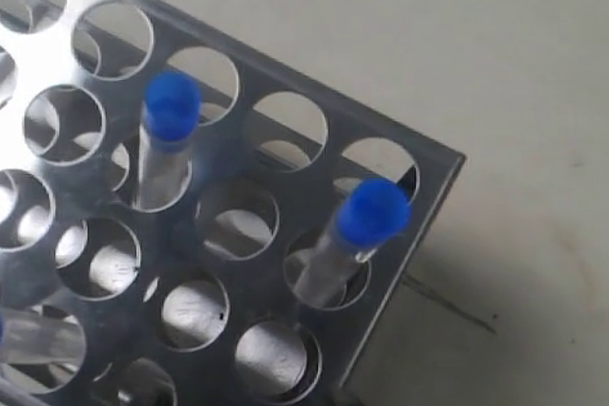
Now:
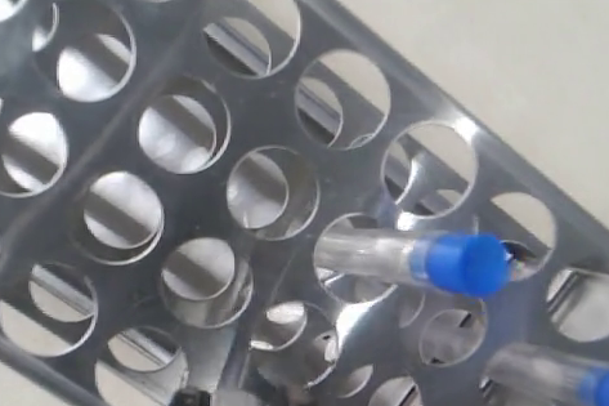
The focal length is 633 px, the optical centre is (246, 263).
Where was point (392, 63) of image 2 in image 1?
[152, 10]
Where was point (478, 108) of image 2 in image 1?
hidden
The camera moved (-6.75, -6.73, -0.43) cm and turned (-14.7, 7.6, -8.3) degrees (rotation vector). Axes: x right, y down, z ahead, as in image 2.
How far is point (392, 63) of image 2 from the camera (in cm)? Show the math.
Same point in image 1: (152, 10)
Lens distortion: small
With the camera's turn undone = (152, 10) rotated by (14.7, -7.6, 8.3) degrees = (100, -237)
Shift in y = -237 - 63 = -300 px
Pixels from centre = -237 - 263 = -500 px
Depth = (focal length * move down - pixels from centre * move ahead) / shift = (633 * (-6.73) - (-500) * (-0.43)) / (-300) = (-4260.09 - 215) / (-300) = -4475.09 / (-300) = 14.9 cm
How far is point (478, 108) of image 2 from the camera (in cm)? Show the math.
Same point in image 1: hidden, so can't triangulate
Estimated depth: about 23.6 cm
